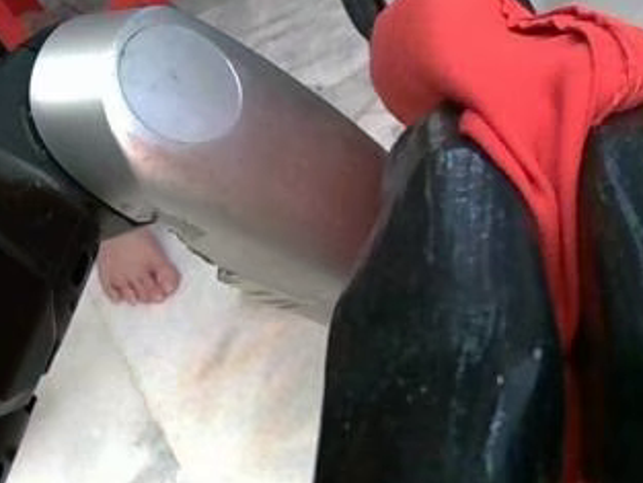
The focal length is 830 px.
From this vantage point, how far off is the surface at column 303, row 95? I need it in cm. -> 36.1 cm
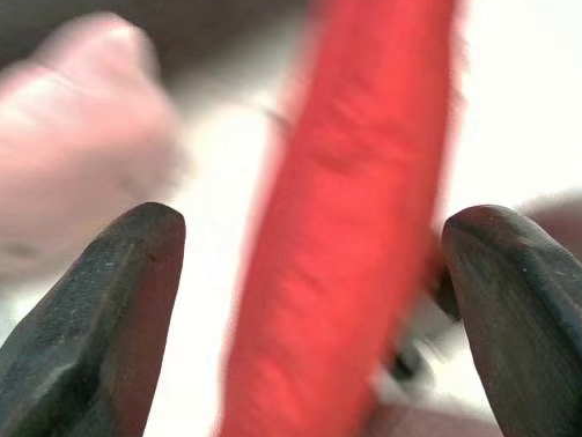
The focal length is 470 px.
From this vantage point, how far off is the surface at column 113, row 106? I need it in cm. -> 62.9 cm
